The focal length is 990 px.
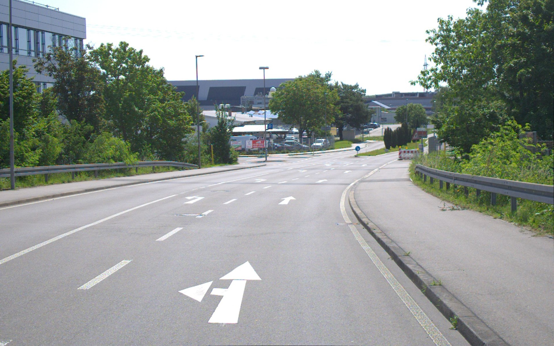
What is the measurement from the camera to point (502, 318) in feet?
27.5

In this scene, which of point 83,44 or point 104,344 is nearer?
point 104,344

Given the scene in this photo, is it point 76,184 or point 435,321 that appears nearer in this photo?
point 435,321

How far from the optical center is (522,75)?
3443cm

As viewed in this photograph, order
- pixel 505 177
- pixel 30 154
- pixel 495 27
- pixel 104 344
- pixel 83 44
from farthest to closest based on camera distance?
1. pixel 83 44
2. pixel 30 154
3. pixel 495 27
4. pixel 505 177
5. pixel 104 344

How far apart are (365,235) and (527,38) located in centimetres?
1761

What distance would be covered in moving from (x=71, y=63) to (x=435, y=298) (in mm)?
46518

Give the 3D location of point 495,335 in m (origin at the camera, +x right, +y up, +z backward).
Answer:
(1.70, -1.27, -7.61)

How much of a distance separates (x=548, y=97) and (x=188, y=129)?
38.9m

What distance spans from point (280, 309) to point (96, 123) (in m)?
43.7

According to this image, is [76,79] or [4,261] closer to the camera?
[4,261]

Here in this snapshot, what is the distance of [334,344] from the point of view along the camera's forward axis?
25.6ft

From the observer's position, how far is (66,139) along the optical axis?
43201 millimetres

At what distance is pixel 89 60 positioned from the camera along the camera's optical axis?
182 feet

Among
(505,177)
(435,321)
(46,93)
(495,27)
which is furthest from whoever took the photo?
(46,93)

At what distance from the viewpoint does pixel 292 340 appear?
7957 mm

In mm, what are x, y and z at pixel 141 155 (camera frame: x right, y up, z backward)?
(-7333, 739, -54288)

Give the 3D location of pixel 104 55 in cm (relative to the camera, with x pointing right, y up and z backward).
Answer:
(-1088, 722, -6294)

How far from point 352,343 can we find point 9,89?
35560 millimetres

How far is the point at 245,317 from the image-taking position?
8.98 metres

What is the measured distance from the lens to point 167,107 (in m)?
65.7

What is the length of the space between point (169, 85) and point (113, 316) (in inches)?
2432

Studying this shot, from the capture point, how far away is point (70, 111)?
54.4 meters
